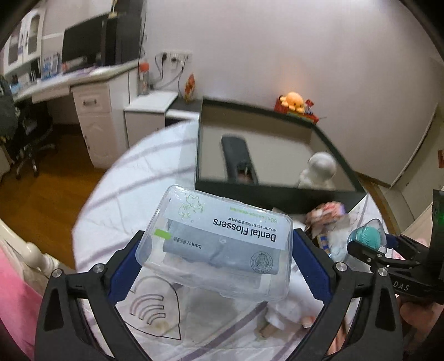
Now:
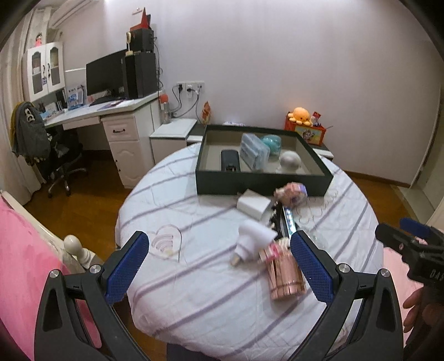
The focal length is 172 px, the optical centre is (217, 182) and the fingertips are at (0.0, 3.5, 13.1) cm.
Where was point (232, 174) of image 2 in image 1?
[254, 187]
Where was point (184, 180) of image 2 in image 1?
[170, 183]
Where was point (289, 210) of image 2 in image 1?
[325, 240]
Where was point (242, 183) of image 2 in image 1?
[266, 199]
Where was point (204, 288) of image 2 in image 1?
out of view
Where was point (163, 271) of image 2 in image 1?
[160, 356]
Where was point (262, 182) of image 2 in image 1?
[290, 198]
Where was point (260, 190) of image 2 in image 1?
[288, 209]
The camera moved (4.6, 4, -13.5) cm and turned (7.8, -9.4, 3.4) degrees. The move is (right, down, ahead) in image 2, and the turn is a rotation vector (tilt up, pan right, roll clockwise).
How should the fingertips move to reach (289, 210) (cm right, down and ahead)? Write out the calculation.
Match in image 1: (325, 240)
Lens distortion: too large to triangulate
Estimated depth: about 27.8 cm
Right of the camera: about 12.4 cm
Down from the camera: about 4.8 cm
Offset = (right, down, depth) - fingertips = (12.4, 4.8, 27.8) - (0.0, 3.5, 13.1) = (12.4, 1.3, 14.7) cm
Between the fingers? no
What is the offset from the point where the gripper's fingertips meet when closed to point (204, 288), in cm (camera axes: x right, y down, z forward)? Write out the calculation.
Match in image 1: out of view, so can't triangulate
Estimated depth: about 18.8 cm
Right of the camera: about -1.7 cm
Down from the camera: about 13.5 cm
Offset = (right, down, depth) - fingertips = (-1.7, 13.5, 18.8) - (0.0, 3.5, 13.1) = (-1.7, 10.0, 5.7) cm
Between the fingers? no
